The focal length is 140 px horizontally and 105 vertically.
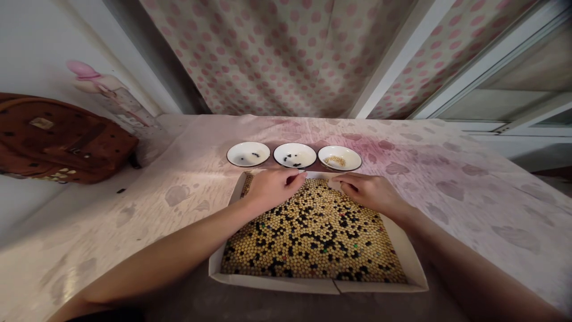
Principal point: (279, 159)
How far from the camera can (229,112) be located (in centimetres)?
72.1

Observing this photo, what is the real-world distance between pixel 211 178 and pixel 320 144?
0.344 metres

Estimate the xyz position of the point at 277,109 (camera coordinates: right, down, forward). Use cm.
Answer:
(-0.8, -32.2, 68.3)

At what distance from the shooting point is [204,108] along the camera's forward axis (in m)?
0.644

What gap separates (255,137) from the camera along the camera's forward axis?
0.467 m

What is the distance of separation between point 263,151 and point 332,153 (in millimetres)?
202

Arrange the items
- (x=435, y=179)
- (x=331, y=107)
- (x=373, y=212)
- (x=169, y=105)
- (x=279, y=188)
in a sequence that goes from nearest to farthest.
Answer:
(x=279, y=188) < (x=373, y=212) < (x=435, y=179) < (x=169, y=105) < (x=331, y=107)

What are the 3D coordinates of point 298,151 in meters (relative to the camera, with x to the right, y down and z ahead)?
(0.053, -0.031, 0.397)

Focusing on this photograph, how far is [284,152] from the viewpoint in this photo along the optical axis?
391mm

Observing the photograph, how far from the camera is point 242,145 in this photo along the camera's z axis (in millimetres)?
374

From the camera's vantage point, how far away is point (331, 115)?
0.732 meters

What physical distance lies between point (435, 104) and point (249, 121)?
30.26 inches

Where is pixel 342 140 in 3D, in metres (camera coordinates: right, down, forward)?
(0.212, -0.083, 0.467)

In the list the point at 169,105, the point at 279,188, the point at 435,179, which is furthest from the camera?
the point at 169,105

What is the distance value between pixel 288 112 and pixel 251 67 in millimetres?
262

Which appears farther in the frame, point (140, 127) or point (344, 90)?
point (344, 90)

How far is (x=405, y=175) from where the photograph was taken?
0.373 m

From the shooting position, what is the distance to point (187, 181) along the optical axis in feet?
1.124

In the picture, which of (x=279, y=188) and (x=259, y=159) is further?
(x=259, y=159)

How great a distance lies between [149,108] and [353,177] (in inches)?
30.17

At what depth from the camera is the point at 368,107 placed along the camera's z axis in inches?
21.33

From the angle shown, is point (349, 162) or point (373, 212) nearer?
point (373, 212)

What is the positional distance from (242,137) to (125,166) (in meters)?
0.324
